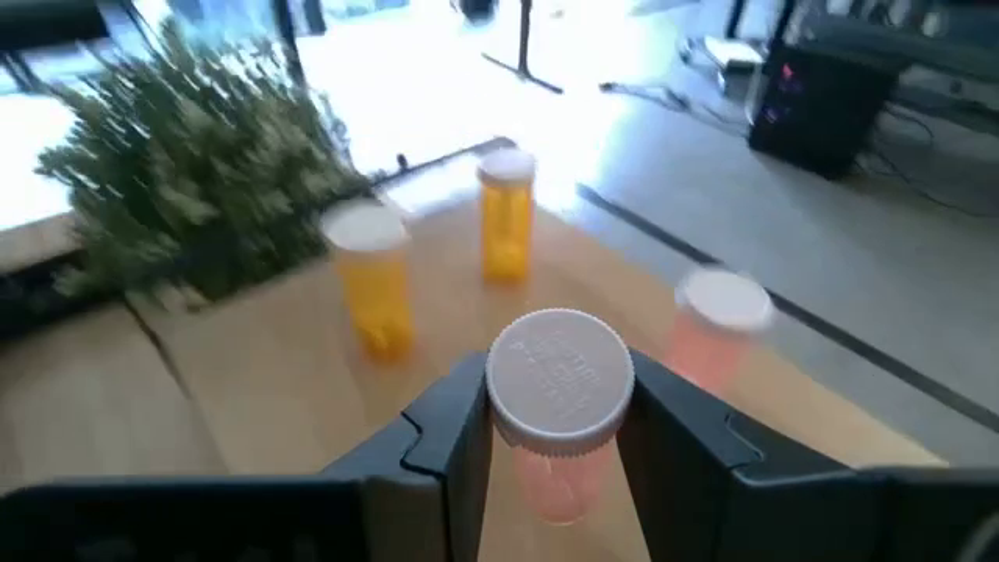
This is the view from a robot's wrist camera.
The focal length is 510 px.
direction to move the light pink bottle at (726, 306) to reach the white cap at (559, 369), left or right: left
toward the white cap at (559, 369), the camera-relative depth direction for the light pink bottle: closer
